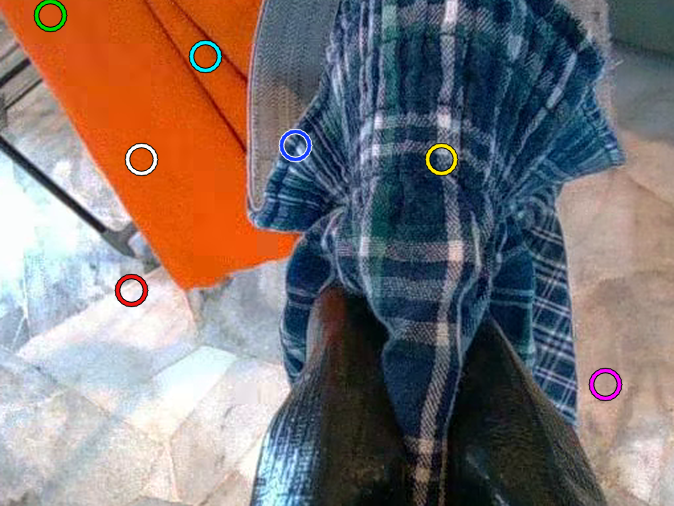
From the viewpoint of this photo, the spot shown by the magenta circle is 689 millimeters away.
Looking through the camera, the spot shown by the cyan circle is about 528 millimeters away.
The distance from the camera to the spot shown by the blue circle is 113 millimeters.
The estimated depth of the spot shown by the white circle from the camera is 611 millimeters.
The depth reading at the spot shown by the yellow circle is 69 millimeters.
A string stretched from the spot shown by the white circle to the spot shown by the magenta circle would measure 643 millimeters.
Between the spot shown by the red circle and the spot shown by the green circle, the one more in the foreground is the spot shown by the green circle.
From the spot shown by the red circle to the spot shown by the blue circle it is 974 millimeters.
